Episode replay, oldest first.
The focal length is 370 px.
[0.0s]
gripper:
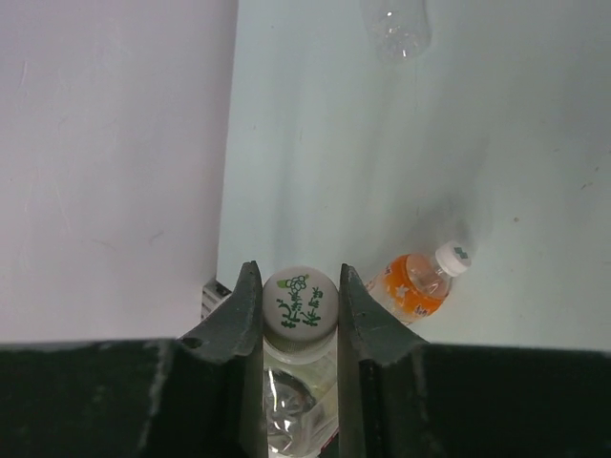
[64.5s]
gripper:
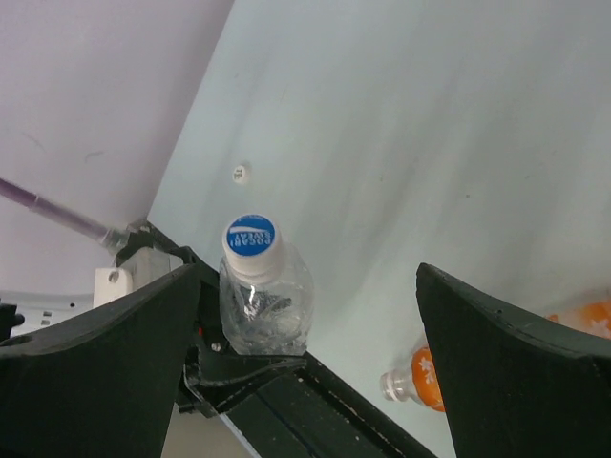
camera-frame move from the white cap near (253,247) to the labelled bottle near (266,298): 0.2 cm right, 3.1 cm down and 3.4 cm forward
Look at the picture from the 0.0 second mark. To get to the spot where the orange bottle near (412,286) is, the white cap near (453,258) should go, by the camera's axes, 3.2 cm left, 2.9 cm down and 1.7 cm forward.
